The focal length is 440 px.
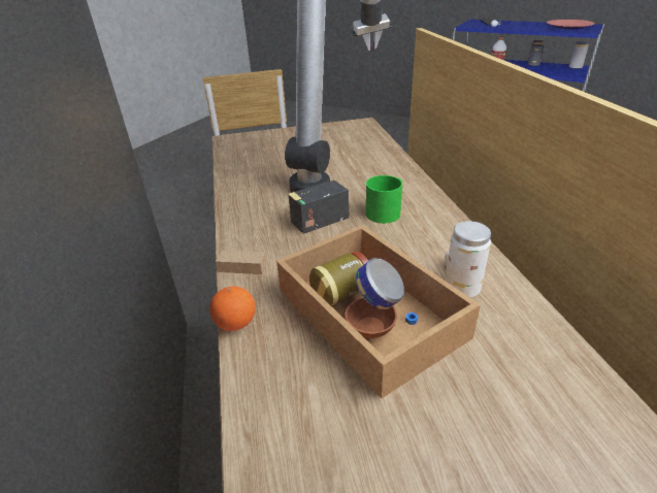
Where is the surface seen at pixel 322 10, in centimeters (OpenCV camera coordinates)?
(-1.4, -52.7, 98.4)

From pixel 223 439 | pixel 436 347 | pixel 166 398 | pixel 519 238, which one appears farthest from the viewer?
pixel 166 398

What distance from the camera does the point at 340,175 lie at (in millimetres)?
1255

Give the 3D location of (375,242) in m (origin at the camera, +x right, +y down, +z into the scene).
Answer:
(0.093, -0.007, 0.861)

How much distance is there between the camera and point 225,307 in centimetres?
72.8

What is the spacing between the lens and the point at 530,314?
77.7cm

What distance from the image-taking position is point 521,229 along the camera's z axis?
1107mm

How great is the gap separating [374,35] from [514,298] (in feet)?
3.113

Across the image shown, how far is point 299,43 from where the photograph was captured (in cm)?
101.0

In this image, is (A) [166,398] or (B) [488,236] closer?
(B) [488,236]

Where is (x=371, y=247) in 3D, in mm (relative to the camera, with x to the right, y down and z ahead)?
(86, 1, 879)

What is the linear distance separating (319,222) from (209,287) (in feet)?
4.467

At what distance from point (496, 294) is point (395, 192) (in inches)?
12.59

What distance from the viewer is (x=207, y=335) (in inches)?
76.82

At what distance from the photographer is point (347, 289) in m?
0.780

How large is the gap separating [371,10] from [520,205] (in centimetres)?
70.0

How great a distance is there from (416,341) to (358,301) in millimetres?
161

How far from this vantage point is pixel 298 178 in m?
1.161

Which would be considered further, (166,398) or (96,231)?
(166,398)

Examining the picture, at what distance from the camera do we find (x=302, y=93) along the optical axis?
104.8 cm

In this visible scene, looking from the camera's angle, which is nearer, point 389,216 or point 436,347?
point 436,347

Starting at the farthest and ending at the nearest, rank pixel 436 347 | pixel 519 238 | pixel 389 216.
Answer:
1. pixel 519 238
2. pixel 389 216
3. pixel 436 347

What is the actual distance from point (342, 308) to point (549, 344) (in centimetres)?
34.7
